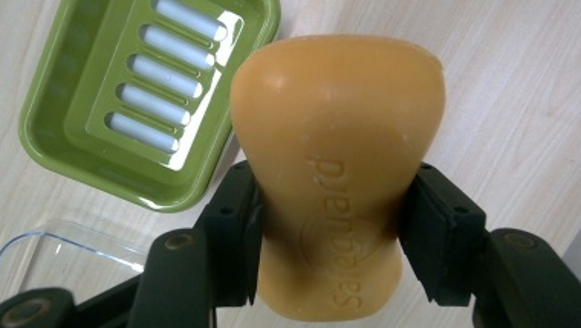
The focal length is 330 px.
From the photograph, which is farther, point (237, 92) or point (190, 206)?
point (190, 206)

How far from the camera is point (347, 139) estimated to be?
0.072 metres

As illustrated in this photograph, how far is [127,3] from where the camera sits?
6.83 inches

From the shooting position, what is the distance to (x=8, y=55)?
0.185m

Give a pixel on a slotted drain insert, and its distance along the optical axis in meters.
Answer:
[161, 72], 0.185 meters

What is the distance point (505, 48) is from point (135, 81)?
0.223 m

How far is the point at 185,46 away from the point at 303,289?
148 mm

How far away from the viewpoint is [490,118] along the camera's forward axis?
0.688 ft

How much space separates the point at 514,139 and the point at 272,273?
19.8 cm

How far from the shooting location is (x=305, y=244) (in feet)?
0.290

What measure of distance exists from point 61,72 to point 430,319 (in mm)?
270

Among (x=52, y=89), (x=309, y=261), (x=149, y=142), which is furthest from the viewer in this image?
(x=149, y=142)

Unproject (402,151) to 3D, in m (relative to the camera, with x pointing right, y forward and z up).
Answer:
(0.026, 0.075, 0.003)

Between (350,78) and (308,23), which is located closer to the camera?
(350,78)

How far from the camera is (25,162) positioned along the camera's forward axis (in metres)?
0.195

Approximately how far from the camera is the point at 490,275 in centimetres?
6.8

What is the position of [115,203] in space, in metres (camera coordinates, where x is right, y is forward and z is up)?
(-0.106, 0.202, -0.024)

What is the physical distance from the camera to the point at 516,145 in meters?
0.214
